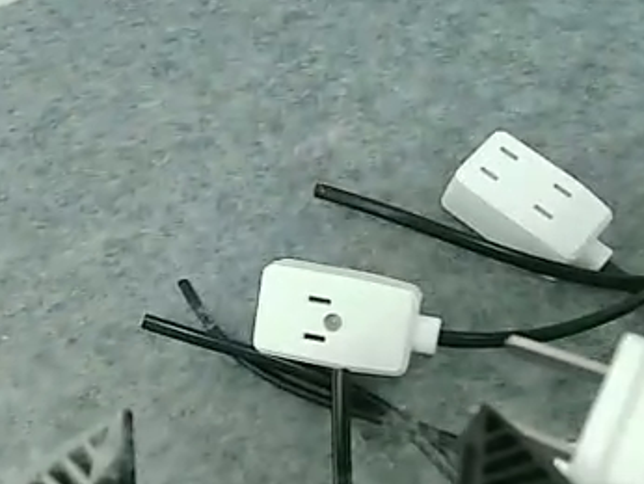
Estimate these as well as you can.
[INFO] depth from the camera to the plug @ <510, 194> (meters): 0.281
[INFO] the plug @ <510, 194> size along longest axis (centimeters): 5.7
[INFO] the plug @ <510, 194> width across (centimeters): 3.2
